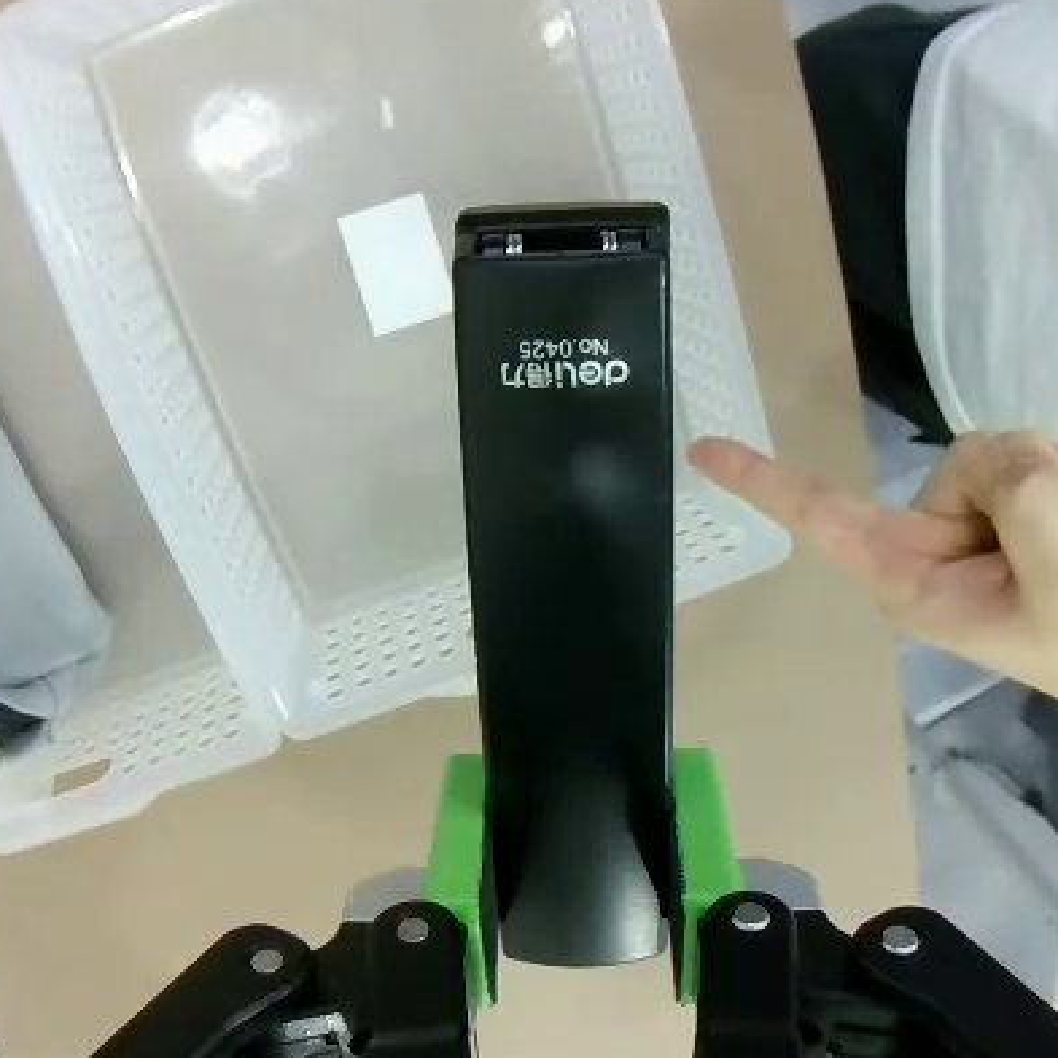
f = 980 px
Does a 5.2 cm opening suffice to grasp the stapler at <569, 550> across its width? Yes
